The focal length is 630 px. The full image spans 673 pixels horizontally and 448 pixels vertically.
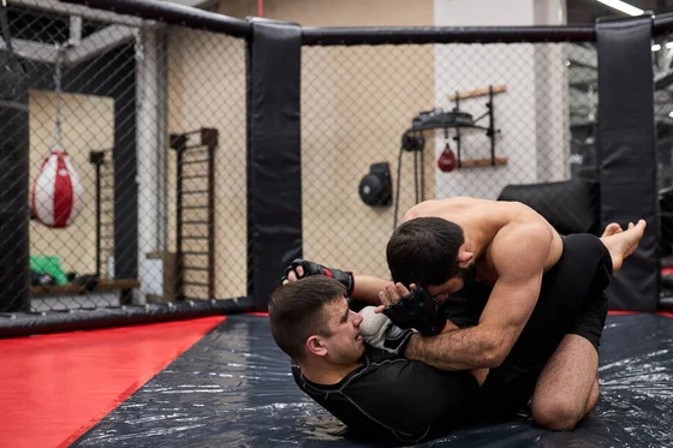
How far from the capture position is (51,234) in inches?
378

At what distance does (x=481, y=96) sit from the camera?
16.5ft

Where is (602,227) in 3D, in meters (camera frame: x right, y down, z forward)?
(1.56, 0.02, 3.70)

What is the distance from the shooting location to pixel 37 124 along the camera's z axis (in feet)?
31.2

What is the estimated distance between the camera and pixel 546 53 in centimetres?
488

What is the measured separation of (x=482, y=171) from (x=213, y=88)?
151 inches

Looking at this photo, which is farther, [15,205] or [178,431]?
[15,205]

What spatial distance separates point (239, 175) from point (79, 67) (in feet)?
10.4

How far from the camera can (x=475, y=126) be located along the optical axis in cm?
462

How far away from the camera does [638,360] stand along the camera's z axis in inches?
95.1

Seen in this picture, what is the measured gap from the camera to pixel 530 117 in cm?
478

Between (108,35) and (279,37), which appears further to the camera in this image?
(108,35)

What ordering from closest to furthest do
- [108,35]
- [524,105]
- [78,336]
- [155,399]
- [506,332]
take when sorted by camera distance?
[506,332] < [155,399] < [78,336] < [524,105] < [108,35]

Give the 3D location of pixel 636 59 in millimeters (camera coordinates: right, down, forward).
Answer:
(1721, -945, 3619)

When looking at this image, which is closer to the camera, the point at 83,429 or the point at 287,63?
the point at 83,429

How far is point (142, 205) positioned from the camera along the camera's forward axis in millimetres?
7768

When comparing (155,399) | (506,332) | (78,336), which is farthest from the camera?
(78,336)

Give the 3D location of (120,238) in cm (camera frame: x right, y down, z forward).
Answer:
(-293, 20, 850)

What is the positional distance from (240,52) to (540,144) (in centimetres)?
400

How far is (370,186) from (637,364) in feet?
10.9

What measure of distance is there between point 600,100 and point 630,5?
8.44 ft

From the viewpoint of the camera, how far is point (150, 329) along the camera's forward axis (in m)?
3.33

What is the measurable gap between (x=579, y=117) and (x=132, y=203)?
597 centimetres
